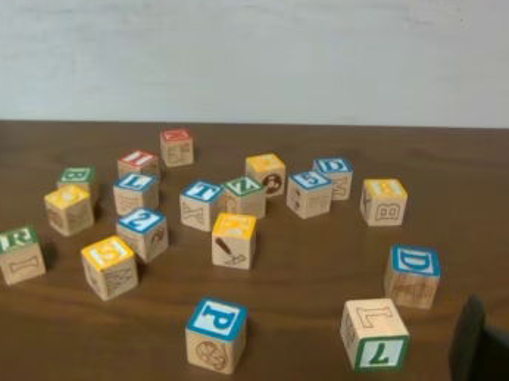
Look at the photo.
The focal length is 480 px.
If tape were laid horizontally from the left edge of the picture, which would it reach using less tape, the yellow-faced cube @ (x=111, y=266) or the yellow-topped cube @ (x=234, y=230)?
the yellow-faced cube
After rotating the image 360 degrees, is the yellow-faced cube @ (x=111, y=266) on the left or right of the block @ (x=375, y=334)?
left
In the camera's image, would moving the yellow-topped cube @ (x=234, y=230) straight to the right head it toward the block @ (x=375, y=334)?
yes
